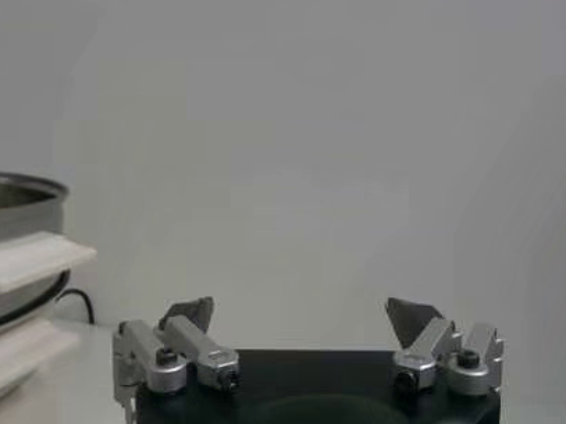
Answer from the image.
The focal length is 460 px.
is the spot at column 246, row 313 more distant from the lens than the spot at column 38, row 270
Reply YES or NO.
YES
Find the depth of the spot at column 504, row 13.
47.5 cm
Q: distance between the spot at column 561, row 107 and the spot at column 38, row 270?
50.6 cm
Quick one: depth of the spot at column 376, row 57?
50.9 cm
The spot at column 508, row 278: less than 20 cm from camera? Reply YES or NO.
NO
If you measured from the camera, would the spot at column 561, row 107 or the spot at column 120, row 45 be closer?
The spot at column 561, row 107
